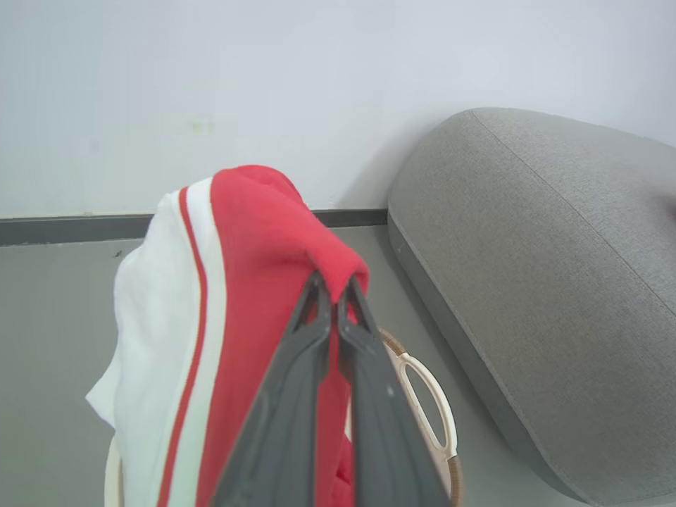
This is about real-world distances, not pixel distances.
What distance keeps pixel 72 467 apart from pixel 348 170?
58.6 centimetres

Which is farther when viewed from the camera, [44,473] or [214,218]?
[44,473]

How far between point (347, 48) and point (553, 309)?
0.424 meters

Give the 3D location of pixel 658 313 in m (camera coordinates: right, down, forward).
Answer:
(0.320, 0.059, 0.331)

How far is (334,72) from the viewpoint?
0.492 m

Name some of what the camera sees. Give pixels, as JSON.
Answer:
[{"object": "garment", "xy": [251, 232]}]

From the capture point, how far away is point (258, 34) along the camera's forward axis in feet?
1.376

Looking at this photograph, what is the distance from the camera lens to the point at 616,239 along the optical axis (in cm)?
37.4

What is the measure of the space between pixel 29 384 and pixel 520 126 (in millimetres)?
725

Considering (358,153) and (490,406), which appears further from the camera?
(358,153)

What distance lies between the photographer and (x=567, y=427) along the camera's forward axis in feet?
1.246

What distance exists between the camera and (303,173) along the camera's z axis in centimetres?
61.8

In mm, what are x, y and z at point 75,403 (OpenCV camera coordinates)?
(-314, 179, 384)

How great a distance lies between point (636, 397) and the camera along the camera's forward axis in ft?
1.078

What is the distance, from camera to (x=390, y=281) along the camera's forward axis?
675 mm

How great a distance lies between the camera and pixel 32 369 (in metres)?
0.390

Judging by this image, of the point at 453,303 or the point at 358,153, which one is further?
the point at 358,153

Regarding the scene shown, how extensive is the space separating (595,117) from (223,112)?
79.5 centimetres
